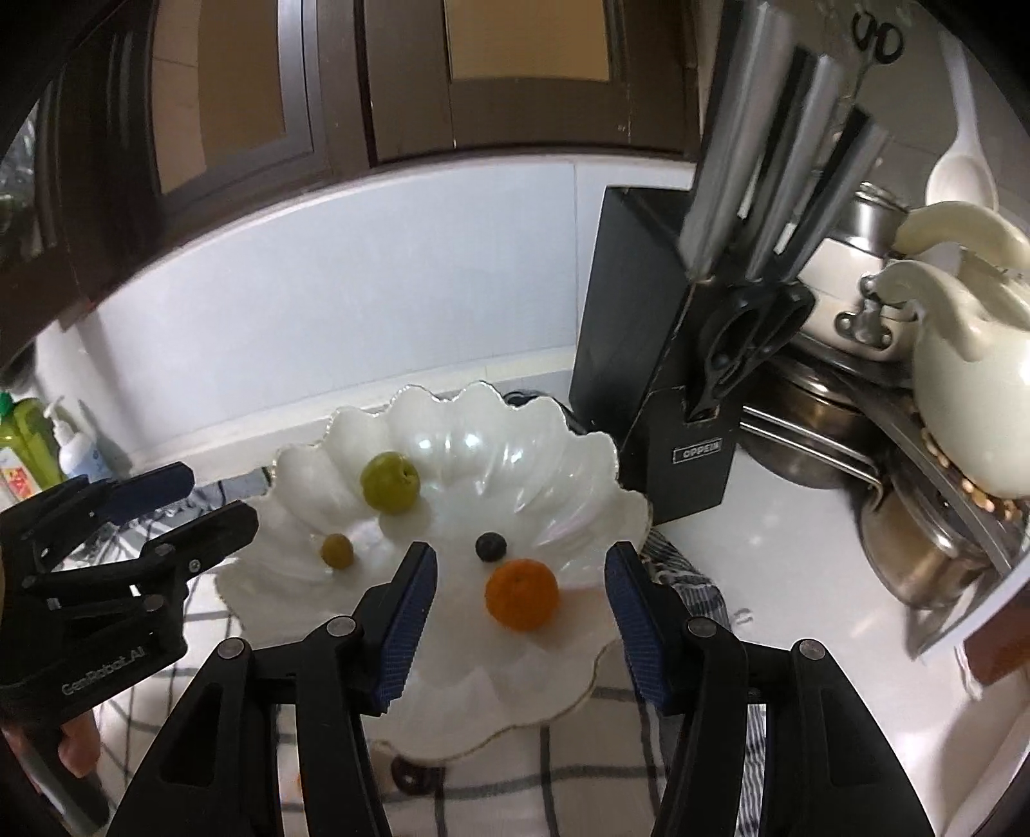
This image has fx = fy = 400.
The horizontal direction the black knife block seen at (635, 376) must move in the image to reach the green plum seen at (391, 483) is left.
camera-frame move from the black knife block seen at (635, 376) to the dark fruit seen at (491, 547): 91 mm left, 114 mm down and 34 mm forward
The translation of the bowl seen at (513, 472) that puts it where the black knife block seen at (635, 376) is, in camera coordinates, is 76 mm right, 64 mm up and 81 mm back.
